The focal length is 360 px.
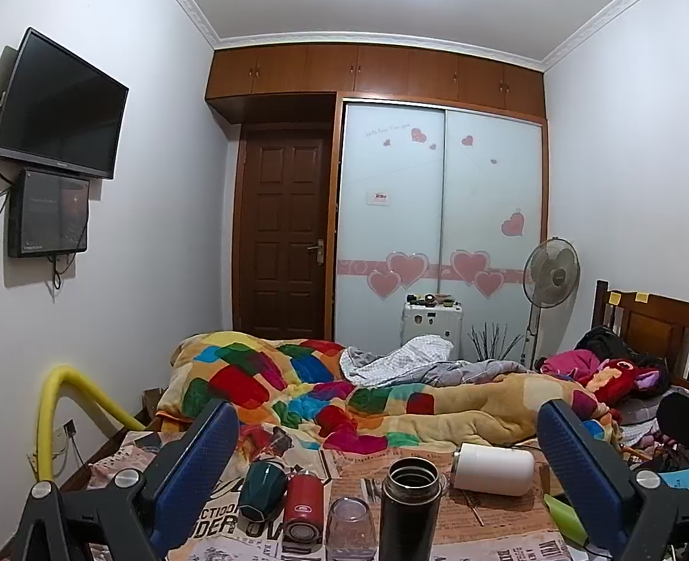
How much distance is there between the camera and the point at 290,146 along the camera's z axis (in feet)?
9.743

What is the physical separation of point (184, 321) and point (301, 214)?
131.2 centimetres

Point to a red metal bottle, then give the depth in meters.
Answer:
[304, 508], 0.433 meters

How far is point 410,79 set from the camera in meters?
2.246

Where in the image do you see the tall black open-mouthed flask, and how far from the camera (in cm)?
[408, 526], 29.6 cm

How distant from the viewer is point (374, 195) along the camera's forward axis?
7.835 ft

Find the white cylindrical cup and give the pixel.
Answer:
(495, 469)

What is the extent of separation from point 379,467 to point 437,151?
2165 millimetres

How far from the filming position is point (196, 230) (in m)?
2.502

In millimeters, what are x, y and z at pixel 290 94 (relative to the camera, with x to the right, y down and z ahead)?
(-414, -1331, 2309)

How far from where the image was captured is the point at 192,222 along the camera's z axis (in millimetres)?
2427

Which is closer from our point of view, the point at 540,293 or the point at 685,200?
the point at 685,200

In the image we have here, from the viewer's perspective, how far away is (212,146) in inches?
103.16

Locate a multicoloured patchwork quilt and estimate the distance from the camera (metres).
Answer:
[294,386], 1.151 metres

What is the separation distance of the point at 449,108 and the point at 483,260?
1.123 m

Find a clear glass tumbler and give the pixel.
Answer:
(351,529)

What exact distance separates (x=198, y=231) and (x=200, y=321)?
2.243ft

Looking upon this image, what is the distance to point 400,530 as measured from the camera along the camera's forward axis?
11.78 inches

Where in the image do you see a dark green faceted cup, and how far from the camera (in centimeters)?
(264, 489), 47.5 centimeters

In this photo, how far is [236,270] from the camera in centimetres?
308.2

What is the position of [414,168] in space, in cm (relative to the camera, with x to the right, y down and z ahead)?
(46.6, -77.3, 235.4)

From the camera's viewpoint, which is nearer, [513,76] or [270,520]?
[270,520]

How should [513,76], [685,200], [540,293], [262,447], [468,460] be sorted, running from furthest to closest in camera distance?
1. [513,76]
2. [540,293]
3. [685,200]
4. [262,447]
5. [468,460]
